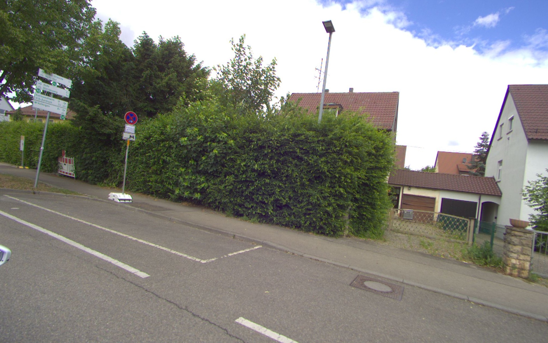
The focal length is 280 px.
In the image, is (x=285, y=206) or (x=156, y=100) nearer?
(x=285, y=206)

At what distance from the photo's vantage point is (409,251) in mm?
7489

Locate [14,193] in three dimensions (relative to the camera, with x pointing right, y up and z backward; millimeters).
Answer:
(-8001, -427, -8631)

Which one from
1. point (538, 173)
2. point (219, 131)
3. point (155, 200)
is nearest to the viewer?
point (219, 131)

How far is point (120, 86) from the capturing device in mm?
12881

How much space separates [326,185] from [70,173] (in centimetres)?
1349

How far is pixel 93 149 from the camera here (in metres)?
13.1

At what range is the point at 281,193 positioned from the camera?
862cm

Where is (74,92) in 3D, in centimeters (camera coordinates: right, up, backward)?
(-848, 353, -1189)

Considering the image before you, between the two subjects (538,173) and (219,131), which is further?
(538,173)

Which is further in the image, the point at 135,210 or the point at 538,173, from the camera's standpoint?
the point at 538,173

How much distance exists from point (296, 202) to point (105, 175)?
1007 centimetres

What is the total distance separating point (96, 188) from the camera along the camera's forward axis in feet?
39.4

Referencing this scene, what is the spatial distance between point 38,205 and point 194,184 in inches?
169

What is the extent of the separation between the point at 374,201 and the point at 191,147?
6.39 meters

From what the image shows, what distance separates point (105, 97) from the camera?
12.3m

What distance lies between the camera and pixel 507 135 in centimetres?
2130

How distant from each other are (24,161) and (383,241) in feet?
64.6

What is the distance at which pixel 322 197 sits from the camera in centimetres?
814

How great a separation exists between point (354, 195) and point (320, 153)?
2.19m

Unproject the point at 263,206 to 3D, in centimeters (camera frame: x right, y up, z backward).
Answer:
(-39, -83, -902)

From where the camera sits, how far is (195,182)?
10.00 metres

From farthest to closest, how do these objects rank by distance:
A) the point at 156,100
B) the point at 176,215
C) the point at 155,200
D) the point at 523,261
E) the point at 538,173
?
the point at 538,173
the point at 156,100
the point at 155,200
the point at 176,215
the point at 523,261
